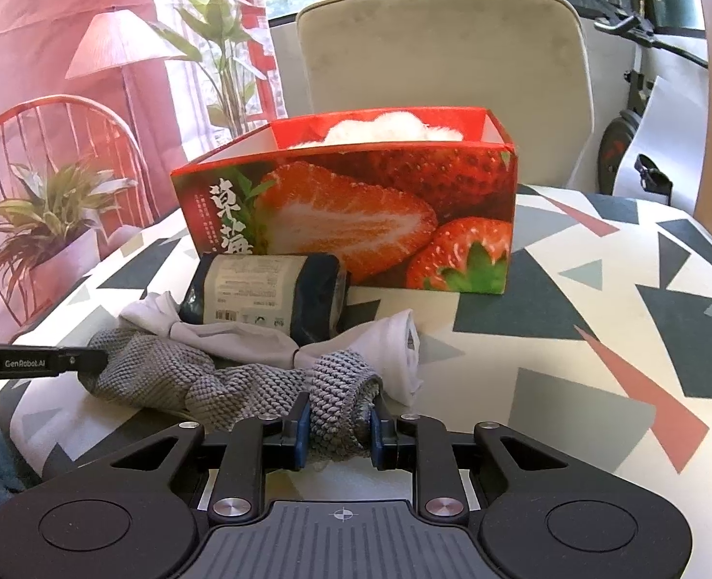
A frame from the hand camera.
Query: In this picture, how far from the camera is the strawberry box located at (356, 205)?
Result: ~27.6 cm.
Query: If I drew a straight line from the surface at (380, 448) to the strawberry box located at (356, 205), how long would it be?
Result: ~21.5 cm.
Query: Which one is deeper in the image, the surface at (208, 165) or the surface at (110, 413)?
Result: The surface at (208, 165).
